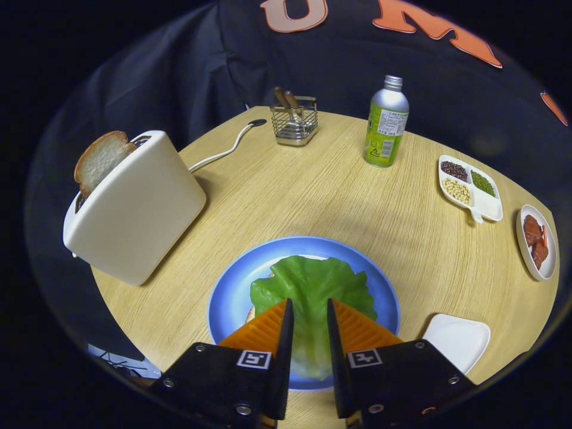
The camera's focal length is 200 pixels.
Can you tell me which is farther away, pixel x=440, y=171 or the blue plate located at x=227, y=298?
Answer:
pixel x=440, y=171
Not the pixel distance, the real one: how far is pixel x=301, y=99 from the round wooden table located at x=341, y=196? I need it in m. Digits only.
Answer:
0.276
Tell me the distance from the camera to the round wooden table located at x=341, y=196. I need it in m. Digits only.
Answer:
0.295
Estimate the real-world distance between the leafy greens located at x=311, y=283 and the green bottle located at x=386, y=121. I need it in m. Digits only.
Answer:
0.282
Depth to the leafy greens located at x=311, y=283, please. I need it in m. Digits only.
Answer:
0.188
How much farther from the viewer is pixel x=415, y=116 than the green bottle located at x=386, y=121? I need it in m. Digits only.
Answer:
0.163
